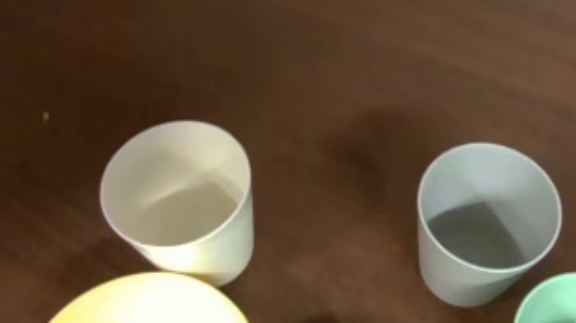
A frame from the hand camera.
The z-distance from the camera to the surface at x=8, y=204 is 439 mm.
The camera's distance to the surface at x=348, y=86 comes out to 472 mm.
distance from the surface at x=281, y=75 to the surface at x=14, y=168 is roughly 197 mm
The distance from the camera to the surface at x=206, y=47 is 506 mm.
